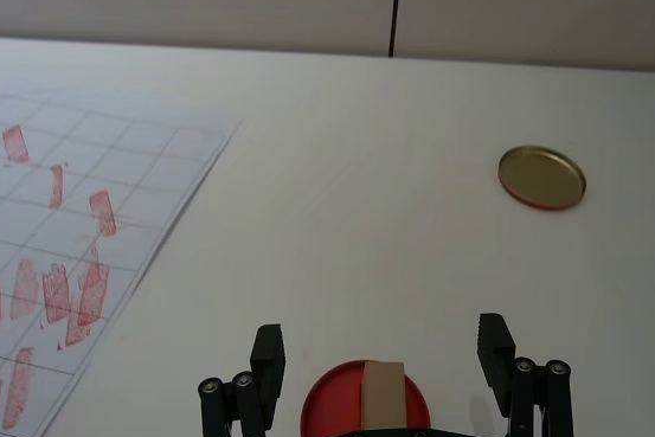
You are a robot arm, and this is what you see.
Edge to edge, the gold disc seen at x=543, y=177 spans 66 mm.
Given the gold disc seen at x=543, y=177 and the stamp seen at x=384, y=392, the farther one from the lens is the gold disc.
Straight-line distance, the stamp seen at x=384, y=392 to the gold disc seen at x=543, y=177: 214 mm.
